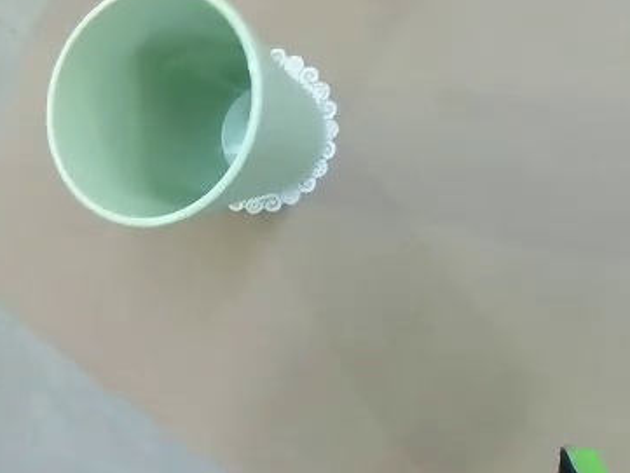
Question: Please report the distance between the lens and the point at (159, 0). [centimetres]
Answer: 22.0cm

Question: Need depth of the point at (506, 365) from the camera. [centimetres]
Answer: 35.2cm

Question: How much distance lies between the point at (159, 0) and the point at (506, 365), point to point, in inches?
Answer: 10.6in

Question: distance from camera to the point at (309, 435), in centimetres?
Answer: 38.1cm

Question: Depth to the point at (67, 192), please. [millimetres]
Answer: 403mm

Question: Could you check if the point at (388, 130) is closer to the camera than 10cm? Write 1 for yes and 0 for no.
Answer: 0

